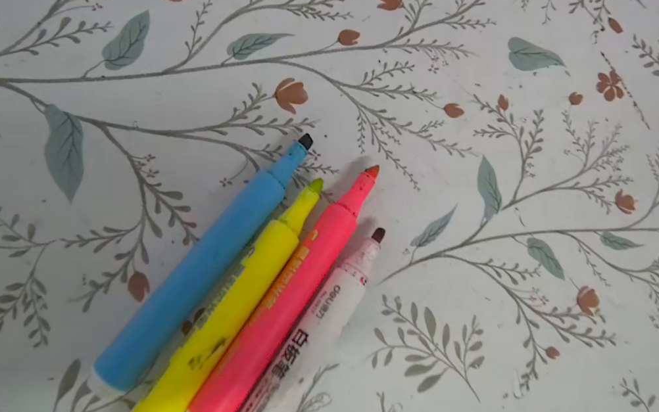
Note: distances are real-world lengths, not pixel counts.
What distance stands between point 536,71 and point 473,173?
67mm

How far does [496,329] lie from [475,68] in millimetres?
122

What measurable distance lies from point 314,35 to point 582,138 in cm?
14.5

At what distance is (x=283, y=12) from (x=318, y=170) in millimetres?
77

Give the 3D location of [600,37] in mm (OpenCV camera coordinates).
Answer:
(149, -87, 244)

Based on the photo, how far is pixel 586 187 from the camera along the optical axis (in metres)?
0.221

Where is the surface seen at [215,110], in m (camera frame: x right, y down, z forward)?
(-0.051, -0.040, 0.199)

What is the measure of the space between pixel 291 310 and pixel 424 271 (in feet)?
0.208

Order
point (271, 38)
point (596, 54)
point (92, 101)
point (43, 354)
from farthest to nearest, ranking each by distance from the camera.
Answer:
1. point (596, 54)
2. point (271, 38)
3. point (92, 101)
4. point (43, 354)

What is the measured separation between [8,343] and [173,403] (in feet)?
0.221

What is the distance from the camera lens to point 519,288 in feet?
0.665

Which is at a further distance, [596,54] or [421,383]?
[596,54]

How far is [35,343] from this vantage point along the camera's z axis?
0.547ft

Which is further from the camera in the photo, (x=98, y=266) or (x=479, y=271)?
(x=479, y=271)

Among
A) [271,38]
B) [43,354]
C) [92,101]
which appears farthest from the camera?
[271,38]

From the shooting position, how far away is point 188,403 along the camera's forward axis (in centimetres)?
16.0

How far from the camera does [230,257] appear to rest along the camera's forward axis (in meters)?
0.173

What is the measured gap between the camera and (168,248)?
182mm

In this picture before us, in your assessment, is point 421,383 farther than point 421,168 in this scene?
No

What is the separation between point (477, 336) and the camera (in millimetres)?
195

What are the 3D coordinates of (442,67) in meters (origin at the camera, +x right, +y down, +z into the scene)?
(0.057, -0.066, 0.223)

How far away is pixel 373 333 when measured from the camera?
0.188 metres

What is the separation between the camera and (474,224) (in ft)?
0.678
